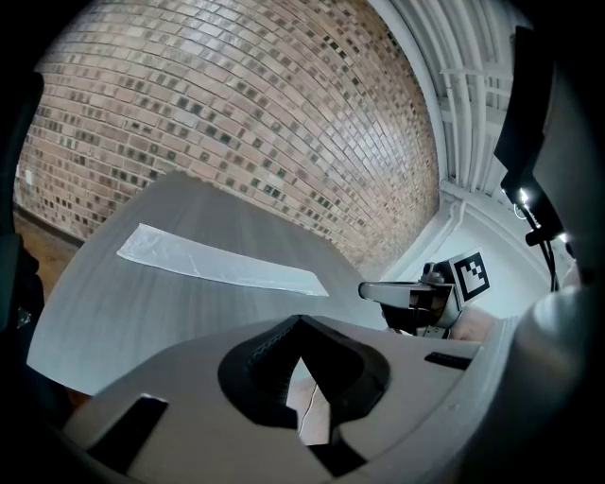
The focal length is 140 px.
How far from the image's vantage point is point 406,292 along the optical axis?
0.159 m

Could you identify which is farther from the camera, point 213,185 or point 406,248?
point 406,248

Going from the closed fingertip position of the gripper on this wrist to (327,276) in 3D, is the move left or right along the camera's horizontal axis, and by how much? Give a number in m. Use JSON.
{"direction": "right", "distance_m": 0.103}

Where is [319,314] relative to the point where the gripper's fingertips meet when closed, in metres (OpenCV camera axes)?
(0.039, 0.149, 0.253)

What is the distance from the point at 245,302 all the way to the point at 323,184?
844 millimetres

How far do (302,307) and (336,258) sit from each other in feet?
1.983

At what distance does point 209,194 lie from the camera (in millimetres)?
536

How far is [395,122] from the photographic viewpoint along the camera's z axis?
783 millimetres

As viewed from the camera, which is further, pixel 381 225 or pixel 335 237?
pixel 381 225

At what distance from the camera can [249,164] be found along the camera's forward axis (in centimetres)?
64.9

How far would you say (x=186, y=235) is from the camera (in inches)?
11.41

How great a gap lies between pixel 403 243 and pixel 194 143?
2787mm

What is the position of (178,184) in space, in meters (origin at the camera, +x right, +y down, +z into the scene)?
(-0.476, -0.214, 0.427)

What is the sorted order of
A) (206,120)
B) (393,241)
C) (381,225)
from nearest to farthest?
(206,120) < (381,225) < (393,241)

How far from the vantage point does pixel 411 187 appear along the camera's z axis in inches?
52.55

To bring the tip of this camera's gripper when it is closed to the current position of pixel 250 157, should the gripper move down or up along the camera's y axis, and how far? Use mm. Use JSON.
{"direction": "up", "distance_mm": 468}

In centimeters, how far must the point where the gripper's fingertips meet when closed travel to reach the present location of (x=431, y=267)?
21.3

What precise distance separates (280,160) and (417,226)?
8.091 ft

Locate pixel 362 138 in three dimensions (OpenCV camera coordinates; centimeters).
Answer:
(40.3, -67.9, 78.9)

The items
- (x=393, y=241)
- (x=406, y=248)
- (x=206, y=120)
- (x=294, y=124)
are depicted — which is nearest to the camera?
(x=206, y=120)

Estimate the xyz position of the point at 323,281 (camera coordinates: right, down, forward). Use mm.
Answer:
(86, 161, 545)

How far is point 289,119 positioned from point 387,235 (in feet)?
5.560

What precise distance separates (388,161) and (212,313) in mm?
1398

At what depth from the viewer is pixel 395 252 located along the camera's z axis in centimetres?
220.3

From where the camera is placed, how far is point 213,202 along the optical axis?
1.635 ft

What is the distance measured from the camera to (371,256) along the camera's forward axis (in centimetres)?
184.1

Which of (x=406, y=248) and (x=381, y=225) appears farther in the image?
(x=406, y=248)
